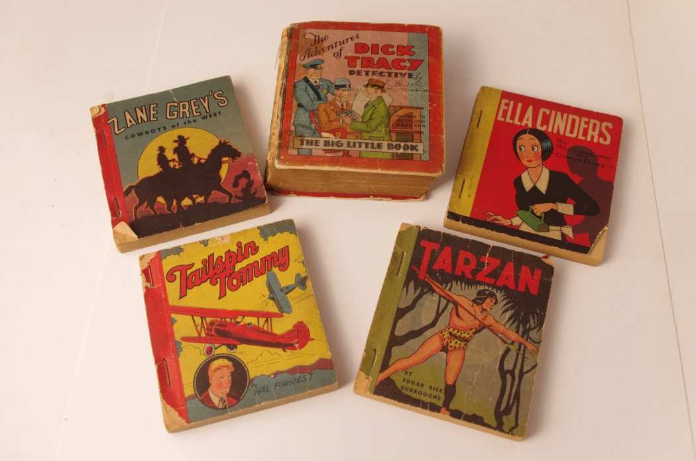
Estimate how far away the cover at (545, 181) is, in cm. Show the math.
Endpoints: (460, 157), (612, 193)
Real size ≈ 9.7 cm
Size in the image = √((612 − 460)² + (193 − 157)²) = 156 px
Focal length ≈ 690 px
Depth = focal length × real size / size in the image = 690 × 9.7 / 156 = 42.9 cm
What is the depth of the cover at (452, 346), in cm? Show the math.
Endpoints: (486, 243), (439, 418)
Real size ≈ 10.1 cm
Size in the image = √((486 − 439)² + (418 − 243)²) = 181 px
Depth = focal length × real size / size in the image = 690 × 10.1 / 181 = 38.5 cm
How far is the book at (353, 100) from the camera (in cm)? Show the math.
Endpoints: (272, 111), (444, 111)
Real size ≈ 10.9 cm
Size in the image = 444 − 272 = 172 px
Depth = focal length × real size / size in the image = 690 × 10.9 / 172 = 43.7 cm
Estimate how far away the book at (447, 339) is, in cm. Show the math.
Endpoints: (481, 241), (433, 417)
Real size ≈ 10.1 cm
Size in the image = √((481 − 433)² + (417 − 241)²) = 182 px
Depth = focal length × real size / size in the image = 690 × 10.1 / 182 = 38.3 cm
